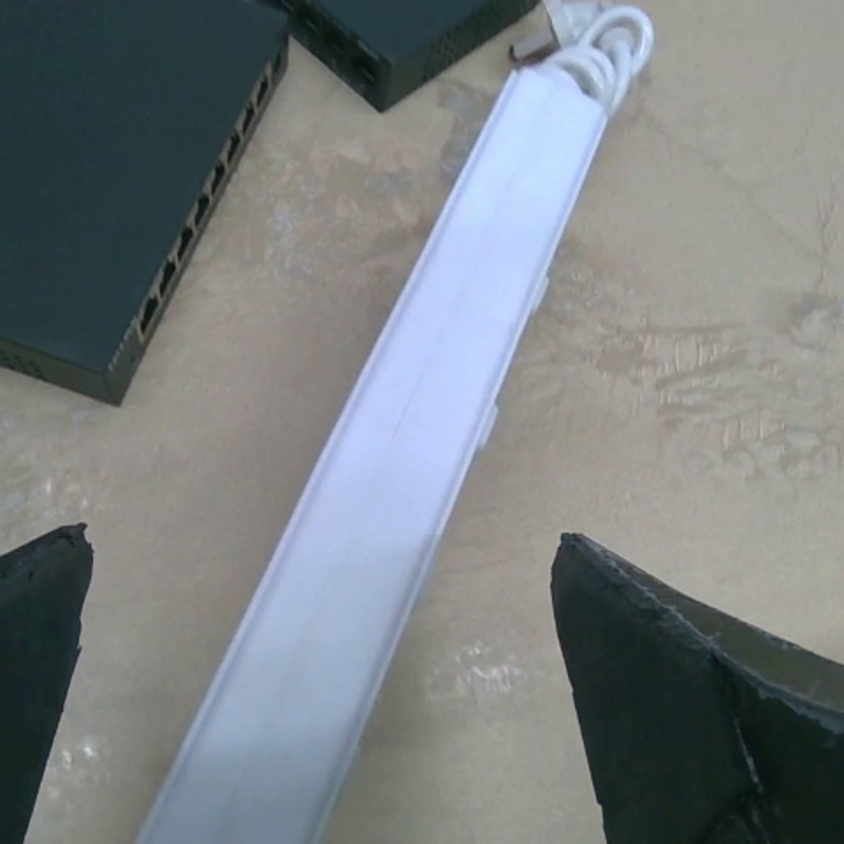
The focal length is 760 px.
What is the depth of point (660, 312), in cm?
27.8
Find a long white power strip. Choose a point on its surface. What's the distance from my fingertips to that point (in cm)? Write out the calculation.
Where the fingertips would meet: at (320, 553), depth ~ 14.8 cm
Long white power strip: at (248, 792), depth ~ 13.2 cm
Ahead = object depth - fingertip depth = 13.2 - 14.8 = -1.6 cm
Right of the fingertips ~ -1.2 cm
Down from the fingertips ~ 3.9 cm
Straight-line distance = sqrt(ahead**2 + right**2 + down**2) = sqrt((-1.6)**2 + (-1.2)**2 + 3.9**2) = 4.4 cm
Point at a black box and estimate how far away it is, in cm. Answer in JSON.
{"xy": [6, 232], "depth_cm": 22.9}
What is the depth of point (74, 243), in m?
0.231
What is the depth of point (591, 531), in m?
0.244
